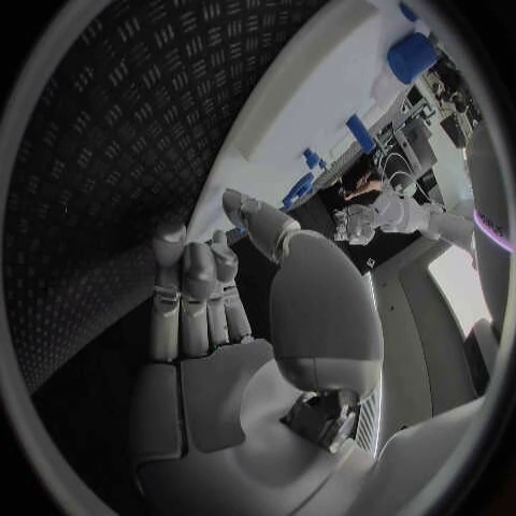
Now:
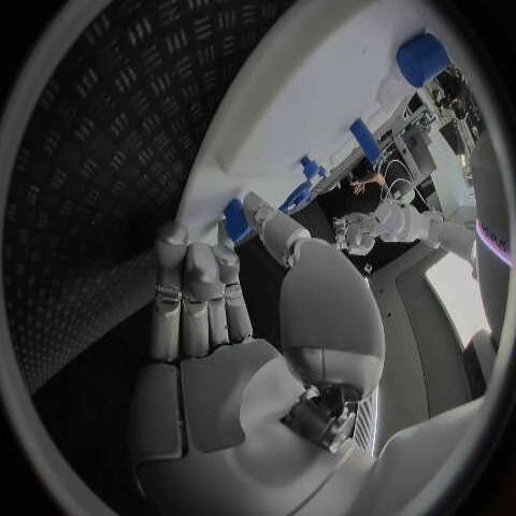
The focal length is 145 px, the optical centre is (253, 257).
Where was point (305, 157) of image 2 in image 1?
[308, 149]
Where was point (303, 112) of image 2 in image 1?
[306, 112]
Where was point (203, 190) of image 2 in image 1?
[224, 175]
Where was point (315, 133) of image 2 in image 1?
[316, 129]
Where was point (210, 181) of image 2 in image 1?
[230, 167]
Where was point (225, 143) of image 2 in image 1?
[247, 135]
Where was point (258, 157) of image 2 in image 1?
[271, 147]
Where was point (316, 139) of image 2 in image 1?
[317, 133]
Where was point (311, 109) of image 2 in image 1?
[312, 109]
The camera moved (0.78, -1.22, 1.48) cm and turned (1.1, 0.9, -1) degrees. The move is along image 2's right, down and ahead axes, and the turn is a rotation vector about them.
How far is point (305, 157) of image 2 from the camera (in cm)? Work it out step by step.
In image 1: (308, 149)
Lens distortion: too large to triangulate
Estimated depth: about 10.7 cm
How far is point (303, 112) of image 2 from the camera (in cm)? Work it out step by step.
In image 1: (306, 112)
Lens distortion: too large to triangulate
Estimated depth: about 5.0 cm
